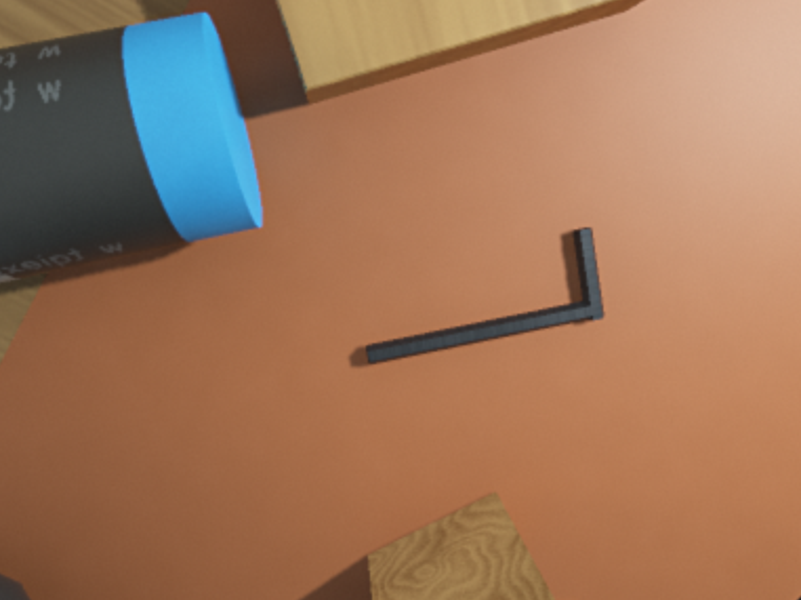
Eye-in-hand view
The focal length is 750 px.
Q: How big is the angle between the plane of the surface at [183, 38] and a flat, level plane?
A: 43°
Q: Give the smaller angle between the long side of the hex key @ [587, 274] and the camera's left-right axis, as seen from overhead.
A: 11°
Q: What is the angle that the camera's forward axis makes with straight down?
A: 9°
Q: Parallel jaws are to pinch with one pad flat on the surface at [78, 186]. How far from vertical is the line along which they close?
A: 21°
